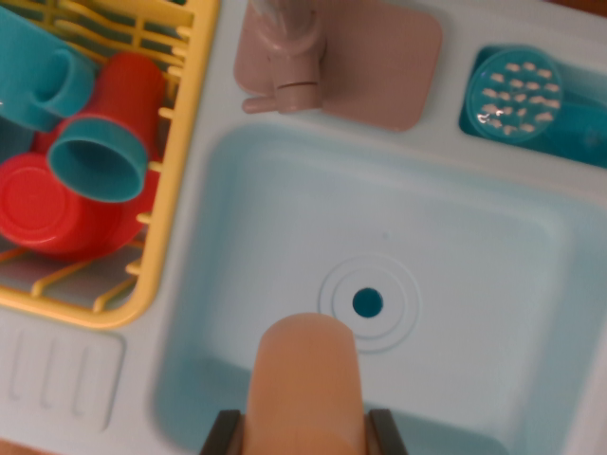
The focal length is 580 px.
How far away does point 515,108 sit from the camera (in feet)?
0.848

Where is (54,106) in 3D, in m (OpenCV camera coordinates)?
(-0.108, -0.054, 0.249)

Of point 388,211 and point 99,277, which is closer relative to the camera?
point 99,277

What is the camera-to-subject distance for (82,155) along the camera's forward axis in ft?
0.901

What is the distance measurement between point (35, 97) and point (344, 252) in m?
0.177

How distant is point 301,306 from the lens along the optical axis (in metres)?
0.341

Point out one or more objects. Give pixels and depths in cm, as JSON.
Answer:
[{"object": "pink faucet", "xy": [288, 58], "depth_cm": 21.3}, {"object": "drain", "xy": [368, 303], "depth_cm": 34.0}, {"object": "detergent bottle", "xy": [305, 388], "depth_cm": 14.3}, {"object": "pale blue sink", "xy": [474, 246], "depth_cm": 33.4}, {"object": "teal scrub brush", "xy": [515, 93], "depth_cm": 25.7}, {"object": "yellow rack", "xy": [175, 189], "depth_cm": 26.9}]

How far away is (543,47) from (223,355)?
0.773 ft

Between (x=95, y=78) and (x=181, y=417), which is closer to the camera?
(x=95, y=78)

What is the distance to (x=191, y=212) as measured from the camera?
0.275 m

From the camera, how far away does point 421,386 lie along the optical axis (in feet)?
1.125

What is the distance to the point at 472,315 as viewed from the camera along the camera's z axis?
0.338 m

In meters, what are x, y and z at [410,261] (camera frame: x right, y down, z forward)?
(0.060, 0.016, 0.336)

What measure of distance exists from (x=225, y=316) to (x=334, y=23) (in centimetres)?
17.9

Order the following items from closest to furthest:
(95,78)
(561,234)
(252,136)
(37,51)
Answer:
(37,51) < (95,78) < (252,136) < (561,234)

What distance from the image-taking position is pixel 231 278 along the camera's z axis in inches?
13.36

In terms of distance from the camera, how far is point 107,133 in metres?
0.251

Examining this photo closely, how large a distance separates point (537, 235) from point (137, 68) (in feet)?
0.766
